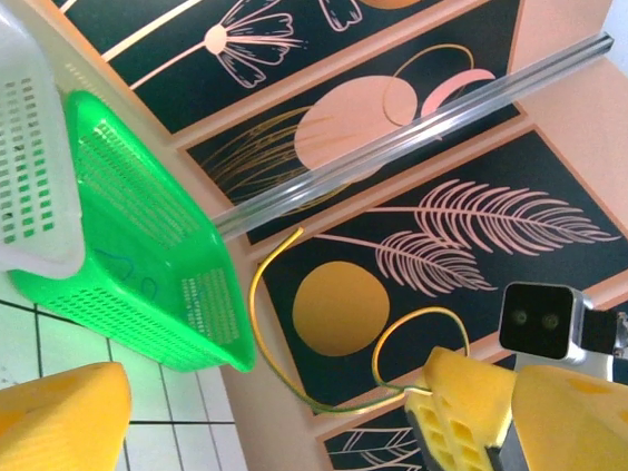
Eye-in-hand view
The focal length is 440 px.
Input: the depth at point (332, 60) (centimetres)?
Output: Estimated at 68.0 centimetres.
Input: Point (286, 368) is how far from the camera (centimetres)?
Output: Around 79.8 centimetres.
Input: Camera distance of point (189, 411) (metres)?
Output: It's roughly 0.591 metres from the lens.
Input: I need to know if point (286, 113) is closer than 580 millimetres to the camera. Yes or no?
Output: No.
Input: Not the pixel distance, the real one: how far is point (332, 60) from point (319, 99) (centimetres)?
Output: I get 7.6 centimetres.
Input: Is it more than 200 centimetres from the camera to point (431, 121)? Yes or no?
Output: No.
